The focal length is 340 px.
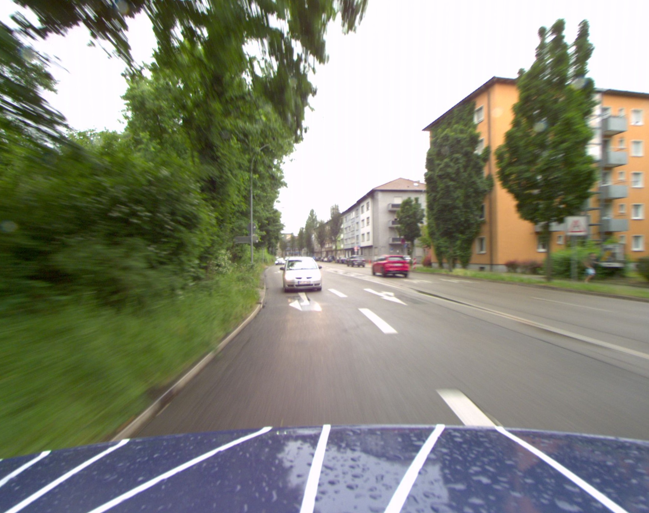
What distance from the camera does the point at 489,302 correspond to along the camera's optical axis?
11.2 metres

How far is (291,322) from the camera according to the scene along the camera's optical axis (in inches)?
337

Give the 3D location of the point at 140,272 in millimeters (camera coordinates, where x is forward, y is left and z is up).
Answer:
(6118, 3326, -296)

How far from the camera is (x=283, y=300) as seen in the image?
12.9m

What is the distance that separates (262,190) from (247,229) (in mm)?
4812

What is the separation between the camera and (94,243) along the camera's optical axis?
723cm

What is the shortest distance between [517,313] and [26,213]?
11857mm

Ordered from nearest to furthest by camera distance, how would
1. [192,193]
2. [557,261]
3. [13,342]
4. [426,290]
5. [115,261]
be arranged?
[13,342], [115,261], [192,193], [426,290], [557,261]

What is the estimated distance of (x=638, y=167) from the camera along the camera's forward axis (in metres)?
29.2

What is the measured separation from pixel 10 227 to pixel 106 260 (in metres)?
2.12

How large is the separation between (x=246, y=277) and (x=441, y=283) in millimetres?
10535

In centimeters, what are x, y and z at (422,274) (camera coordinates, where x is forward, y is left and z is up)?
(2863, -839, -152)

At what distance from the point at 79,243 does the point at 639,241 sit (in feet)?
132

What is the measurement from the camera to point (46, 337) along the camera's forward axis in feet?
14.5

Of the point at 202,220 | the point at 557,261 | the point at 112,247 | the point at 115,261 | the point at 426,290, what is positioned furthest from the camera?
the point at 557,261

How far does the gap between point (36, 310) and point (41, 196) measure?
3.34 meters

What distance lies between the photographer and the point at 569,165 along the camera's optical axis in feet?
49.8

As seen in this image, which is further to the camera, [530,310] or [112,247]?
[530,310]

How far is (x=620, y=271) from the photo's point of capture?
15.1 m

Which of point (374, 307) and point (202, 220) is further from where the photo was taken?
point (374, 307)

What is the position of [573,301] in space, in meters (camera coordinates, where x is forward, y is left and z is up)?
(11.58, -8.67, -1.57)

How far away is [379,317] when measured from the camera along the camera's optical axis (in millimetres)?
8828

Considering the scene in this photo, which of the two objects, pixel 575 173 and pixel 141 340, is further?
pixel 575 173
